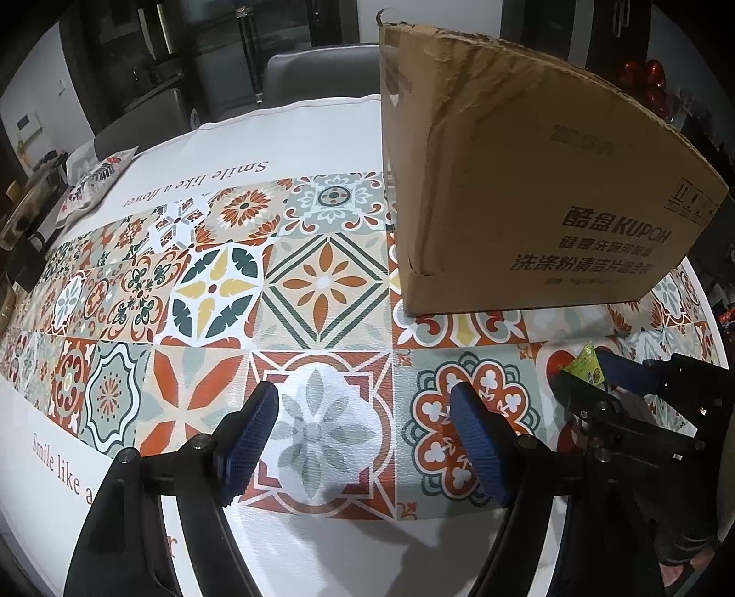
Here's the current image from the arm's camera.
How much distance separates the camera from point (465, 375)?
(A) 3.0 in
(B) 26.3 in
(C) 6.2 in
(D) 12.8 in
C
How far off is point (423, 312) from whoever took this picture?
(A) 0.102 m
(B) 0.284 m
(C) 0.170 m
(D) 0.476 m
C
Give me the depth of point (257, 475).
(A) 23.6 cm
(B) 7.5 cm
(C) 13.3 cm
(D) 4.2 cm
C
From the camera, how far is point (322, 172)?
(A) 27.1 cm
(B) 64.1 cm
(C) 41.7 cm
A
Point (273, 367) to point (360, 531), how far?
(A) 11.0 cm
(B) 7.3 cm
A
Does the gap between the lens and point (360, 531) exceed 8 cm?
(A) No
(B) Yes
B
